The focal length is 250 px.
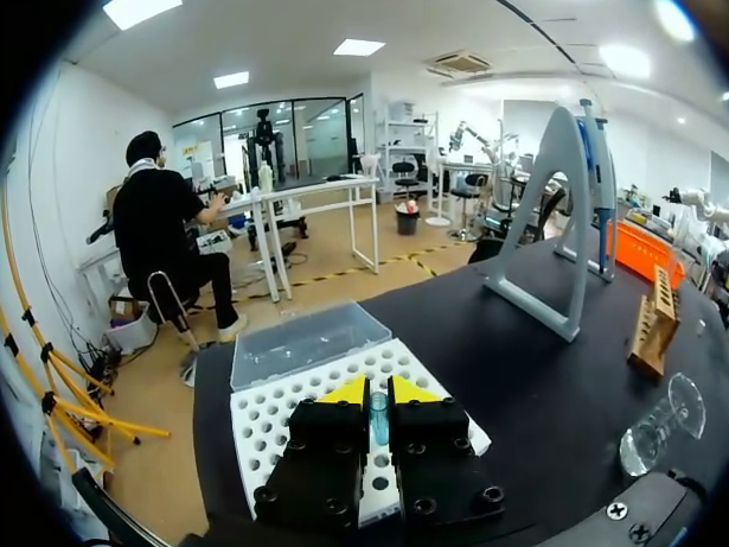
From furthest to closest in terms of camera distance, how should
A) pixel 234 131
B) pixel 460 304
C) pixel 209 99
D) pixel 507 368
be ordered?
1. pixel 234 131
2. pixel 209 99
3. pixel 460 304
4. pixel 507 368

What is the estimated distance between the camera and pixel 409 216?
102.49 inches

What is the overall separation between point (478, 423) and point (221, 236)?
10.747 feet

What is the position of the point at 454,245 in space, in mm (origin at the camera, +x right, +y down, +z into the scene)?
(919, -296, 2456)

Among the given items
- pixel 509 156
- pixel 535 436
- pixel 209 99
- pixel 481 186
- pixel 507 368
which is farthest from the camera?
pixel 209 99

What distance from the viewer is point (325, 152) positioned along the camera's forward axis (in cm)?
529.8

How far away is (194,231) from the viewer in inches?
116.15

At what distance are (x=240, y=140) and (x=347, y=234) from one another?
3.764 m

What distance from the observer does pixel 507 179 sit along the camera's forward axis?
1.824m

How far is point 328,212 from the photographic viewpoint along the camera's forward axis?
12.465ft

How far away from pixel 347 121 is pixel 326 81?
3.956ft

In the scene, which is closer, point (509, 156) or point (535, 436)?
point (535, 436)

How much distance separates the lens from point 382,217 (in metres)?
3.422

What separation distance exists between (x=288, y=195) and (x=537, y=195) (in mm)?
1435

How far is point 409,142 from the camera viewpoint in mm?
4463

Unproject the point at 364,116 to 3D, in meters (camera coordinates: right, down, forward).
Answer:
(-0.037, -3.192, 4.422)

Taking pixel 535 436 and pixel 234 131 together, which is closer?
pixel 535 436

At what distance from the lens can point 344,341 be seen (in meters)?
0.225

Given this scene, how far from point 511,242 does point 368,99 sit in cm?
504.2

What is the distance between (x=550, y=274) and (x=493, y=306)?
18.6cm

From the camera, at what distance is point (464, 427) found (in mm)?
69

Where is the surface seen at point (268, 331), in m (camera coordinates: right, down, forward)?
(-0.097, 0.057, 0.235)

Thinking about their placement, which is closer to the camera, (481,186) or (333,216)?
(481,186)
